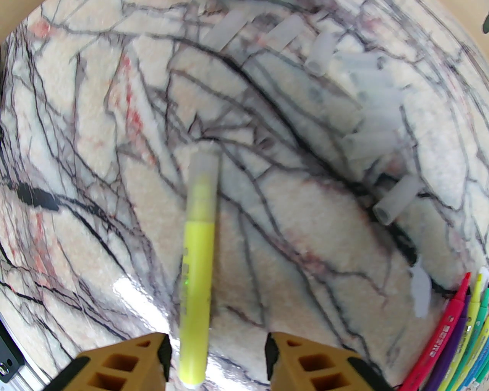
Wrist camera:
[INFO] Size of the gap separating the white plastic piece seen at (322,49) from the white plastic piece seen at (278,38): 0.013 metres
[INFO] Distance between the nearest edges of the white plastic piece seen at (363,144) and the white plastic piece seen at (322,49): 0.046 metres
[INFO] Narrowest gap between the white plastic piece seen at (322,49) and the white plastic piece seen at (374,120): 0.036 metres
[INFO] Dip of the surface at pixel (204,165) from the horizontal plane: 13°
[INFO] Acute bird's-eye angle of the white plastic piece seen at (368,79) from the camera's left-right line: 14°
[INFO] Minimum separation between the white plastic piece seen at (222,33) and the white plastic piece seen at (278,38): 0.019 metres
